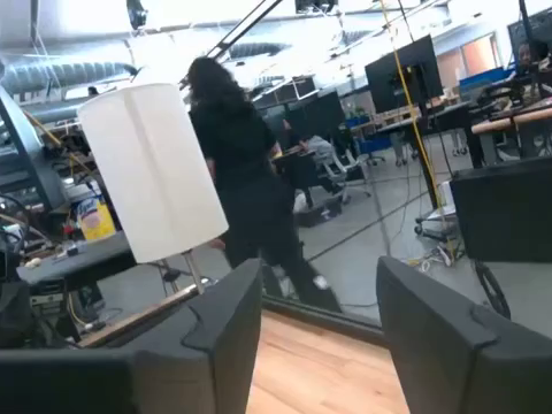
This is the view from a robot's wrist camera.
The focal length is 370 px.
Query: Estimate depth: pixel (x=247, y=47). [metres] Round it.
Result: 4.90 metres.
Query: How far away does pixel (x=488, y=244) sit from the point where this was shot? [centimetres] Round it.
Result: 241 centimetres.
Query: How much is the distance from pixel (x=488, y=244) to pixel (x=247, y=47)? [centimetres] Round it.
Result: 385 centimetres.
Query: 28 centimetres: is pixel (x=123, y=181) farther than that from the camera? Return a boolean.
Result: True
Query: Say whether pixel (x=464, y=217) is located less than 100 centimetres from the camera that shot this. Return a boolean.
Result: False
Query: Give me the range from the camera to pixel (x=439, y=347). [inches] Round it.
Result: 3 inches.
